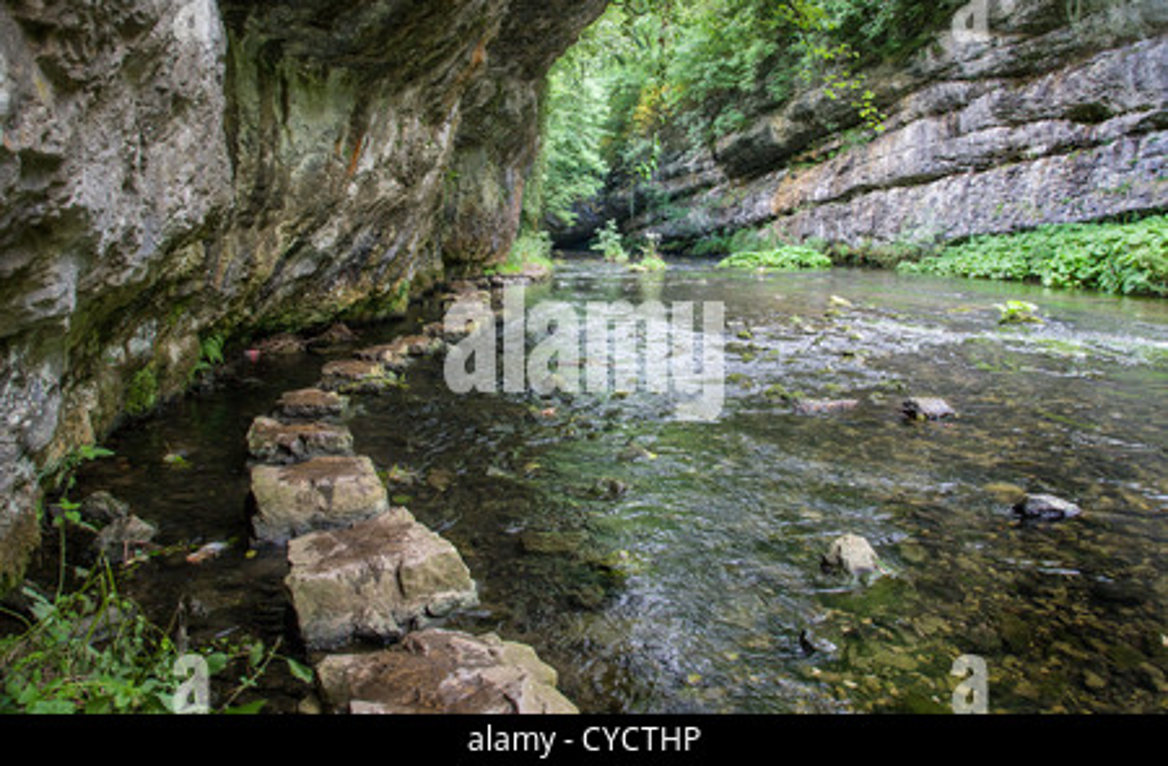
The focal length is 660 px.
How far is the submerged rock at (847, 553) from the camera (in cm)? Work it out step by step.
Endpoints: (822, 560), (879, 560)
Actual size: about 25.3 cm
Size in pixels = 879 - 822 = 57 px
Depth = focal length * actual size / size in pixels = 660 * 25.3 / 57 = 292.9 cm
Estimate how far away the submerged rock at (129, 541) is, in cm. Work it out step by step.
Endpoints: (96, 536), (156, 536)
Actual size: about 27.6 cm
Size in pixels = 156 - 96 = 60 px
Depth = focal length * actual size / size in pixels = 660 * 27.6 / 60 = 303.6 cm
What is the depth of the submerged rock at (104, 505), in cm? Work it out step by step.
Endpoints: (81, 501), (128, 514)
Actual size: about 24.2 cm
Size in pixels = sqrt((128 - 81)^2 + (514 - 501)^2) = 49 px
Depth = focal length * actual size / size in pixels = 660 * 24.2 / 49 = 326.0 cm
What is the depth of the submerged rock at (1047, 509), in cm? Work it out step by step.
Endpoints: (1013, 507), (1080, 507)
Actual size: about 34.4 cm
Size in pixels = 1080 - 1013 = 67 px
Depth = focal length * actual size / size in pixels = 660 * 34.4 / 67 = 338.9 cm
